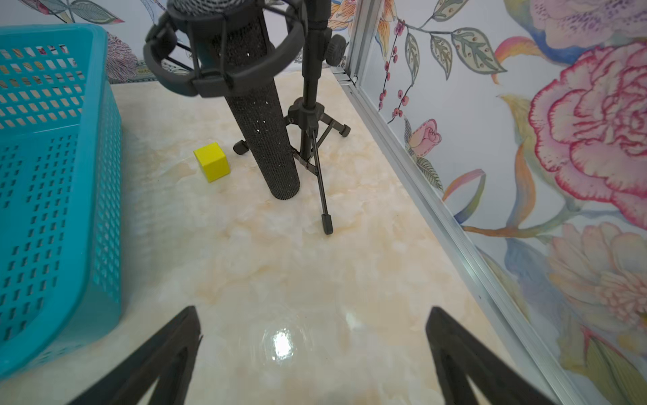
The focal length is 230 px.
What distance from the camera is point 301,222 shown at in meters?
0.273

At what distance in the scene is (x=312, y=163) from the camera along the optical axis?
1.049 feet

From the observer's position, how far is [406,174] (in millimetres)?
361

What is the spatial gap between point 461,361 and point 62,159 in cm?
41.6

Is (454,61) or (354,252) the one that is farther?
(454,61)

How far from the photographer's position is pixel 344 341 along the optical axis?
0.208 meters

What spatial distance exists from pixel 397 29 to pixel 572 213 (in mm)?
364

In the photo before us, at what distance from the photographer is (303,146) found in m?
0.293

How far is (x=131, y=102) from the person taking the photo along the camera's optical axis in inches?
13.77

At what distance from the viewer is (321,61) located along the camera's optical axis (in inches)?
8.12

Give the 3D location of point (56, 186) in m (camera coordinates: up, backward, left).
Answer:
(0.007, -0.250, 0.288)

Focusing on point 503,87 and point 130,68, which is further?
point 130,68

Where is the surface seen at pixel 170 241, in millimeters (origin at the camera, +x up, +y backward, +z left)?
(-47, -237, 153)

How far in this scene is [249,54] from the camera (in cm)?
13.4

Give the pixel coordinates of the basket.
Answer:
(104, 174)

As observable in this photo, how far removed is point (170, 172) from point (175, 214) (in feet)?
0.201

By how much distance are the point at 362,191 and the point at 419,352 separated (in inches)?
6.90
